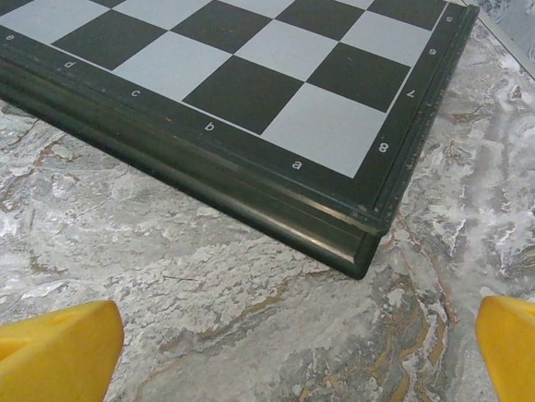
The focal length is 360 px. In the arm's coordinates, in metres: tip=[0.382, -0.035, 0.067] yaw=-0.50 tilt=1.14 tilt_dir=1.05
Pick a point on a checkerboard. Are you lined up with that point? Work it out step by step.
Checkerboard: at (296, 68)
Spot straight below the gripper: (293, 364)
Error right in the picture ≈ 0.001 m
Error up in the picture ≈ 0.119 m
Picture right, in the arm's axes = (cos(yaw), sin(yaw)) = (cos(-0.50), sin(-0.50)) = (0.878, -0.479)
Picture up, in the arm's axes = (-sin(yaw), cos(yaw)) = (0.479, 0.878)
Move = error right × picture right + error up × picture up = 0.001 × (0.878, -0.479) + 0.119 × (0.479, 0.878) = (0.058, 0.104) m
Goal = tip + move = (0.382, -0.035) + (0.058, 0.104) = (0.440, 0.069) m
Length of the move = √(0.058² + 0.104²) = 0.119 m
Lined up (within 0.02 m)? 0.119 ≥ 0.02, so no
